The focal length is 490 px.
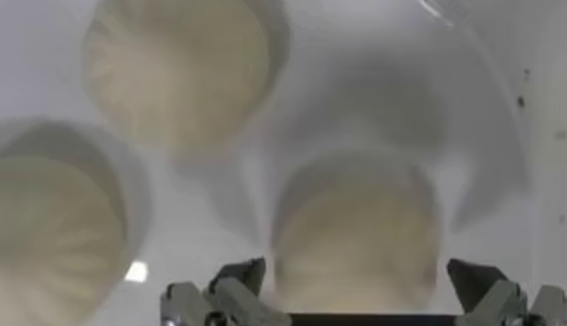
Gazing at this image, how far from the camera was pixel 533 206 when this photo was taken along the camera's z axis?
0.249 meters

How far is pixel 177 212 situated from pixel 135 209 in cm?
1.9

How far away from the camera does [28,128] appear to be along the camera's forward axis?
0.766ft

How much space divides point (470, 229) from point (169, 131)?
16.0 centimetres

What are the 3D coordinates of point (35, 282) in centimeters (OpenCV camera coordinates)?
(-11.1, 5.4, 23.2)

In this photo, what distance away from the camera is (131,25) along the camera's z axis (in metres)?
0.233

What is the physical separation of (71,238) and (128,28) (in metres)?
0.101

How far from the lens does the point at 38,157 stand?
23.4 centimetres

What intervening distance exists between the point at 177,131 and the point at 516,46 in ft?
0.600

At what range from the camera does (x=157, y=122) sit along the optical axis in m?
0.238

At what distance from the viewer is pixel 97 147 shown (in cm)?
23.7

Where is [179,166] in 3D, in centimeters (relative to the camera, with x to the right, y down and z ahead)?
(-4.9, 0.2, 24.0)

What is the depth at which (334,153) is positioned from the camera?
9.60 inches

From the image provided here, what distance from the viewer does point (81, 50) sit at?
0.764 feet

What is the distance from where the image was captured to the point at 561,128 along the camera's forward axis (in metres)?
0.253

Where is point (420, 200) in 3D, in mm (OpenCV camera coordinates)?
(71, 19, 244)

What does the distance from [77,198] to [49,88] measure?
0.169 feet

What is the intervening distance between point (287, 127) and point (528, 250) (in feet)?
0.474
